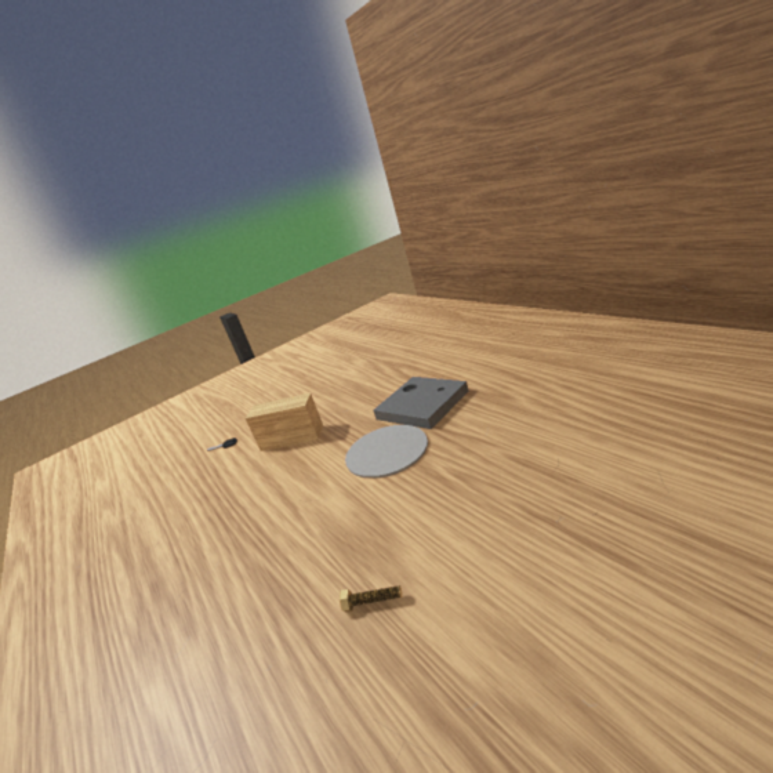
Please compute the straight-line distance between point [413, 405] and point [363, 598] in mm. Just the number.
295

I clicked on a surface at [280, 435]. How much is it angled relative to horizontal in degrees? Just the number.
90

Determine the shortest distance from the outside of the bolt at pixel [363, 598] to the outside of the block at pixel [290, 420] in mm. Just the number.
284

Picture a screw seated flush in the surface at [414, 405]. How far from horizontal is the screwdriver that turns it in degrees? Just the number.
90

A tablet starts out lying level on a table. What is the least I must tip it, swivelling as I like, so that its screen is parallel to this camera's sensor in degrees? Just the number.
65

